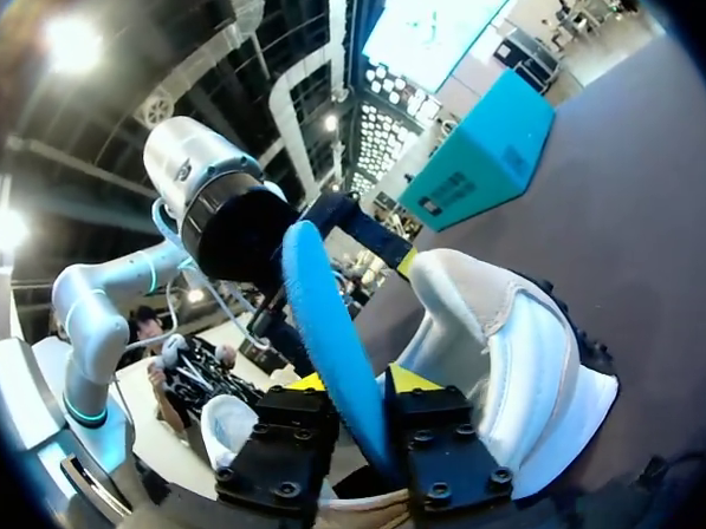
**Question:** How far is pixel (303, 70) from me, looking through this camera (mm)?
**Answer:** 4515 mm

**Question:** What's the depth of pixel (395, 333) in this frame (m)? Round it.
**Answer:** 0.42 m

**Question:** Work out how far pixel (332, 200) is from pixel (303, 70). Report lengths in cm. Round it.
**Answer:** 643 cm

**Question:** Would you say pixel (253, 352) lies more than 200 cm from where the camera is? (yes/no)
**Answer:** yes

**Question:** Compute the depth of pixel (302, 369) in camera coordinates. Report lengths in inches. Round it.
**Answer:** 7 in

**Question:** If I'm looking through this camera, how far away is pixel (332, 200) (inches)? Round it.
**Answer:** 7 in

